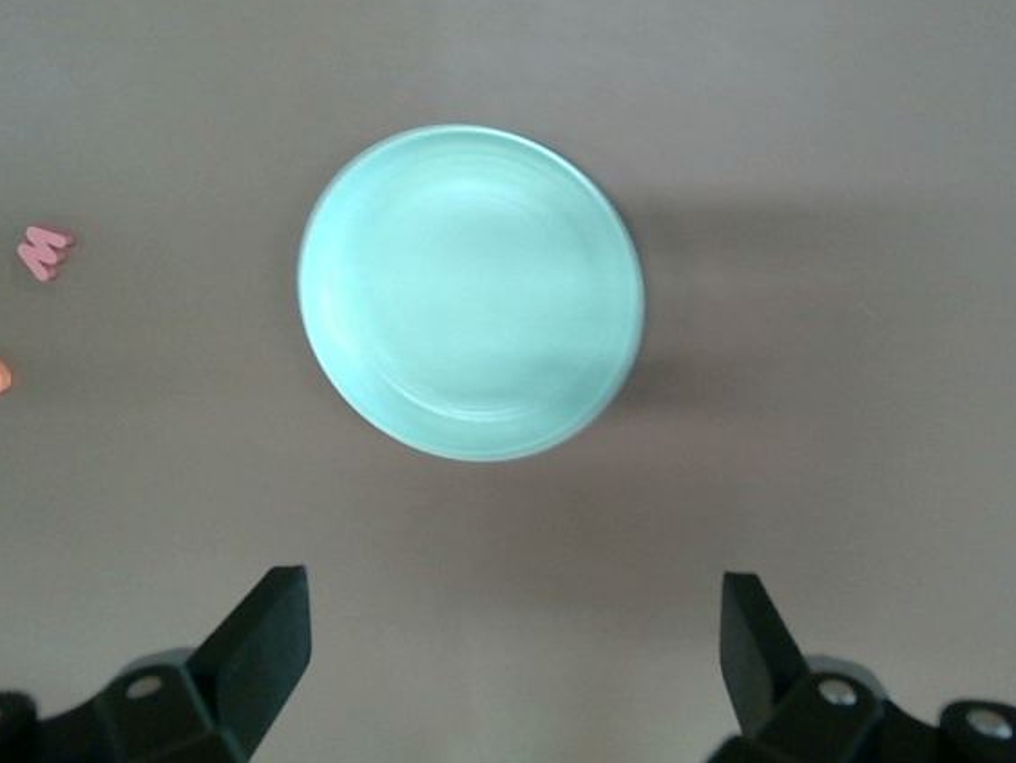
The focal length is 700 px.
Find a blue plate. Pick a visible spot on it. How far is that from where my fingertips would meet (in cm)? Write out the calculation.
Where the fingertips would meet: pixel (521, 586), depth ≈ 16.4 cm
Blue plate: pixel (473, 287), depth ≈ 42.0 cm
Ahead = object depth - fingertip depth = 42.0 - 16.4 = 25.6 cm
Right of the fingertips ≈ -4.5 cm
Down from the fingertips ≈ -8.6 cm
Distance = sqrt(ahead^2 + right^2 + down^2) = sqrt(25.6^2 + (-4.5)^2 + (-8.6)^2) = 27.4 cm
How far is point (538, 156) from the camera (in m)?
0.38
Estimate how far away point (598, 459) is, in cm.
45.0
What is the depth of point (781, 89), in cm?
37.6
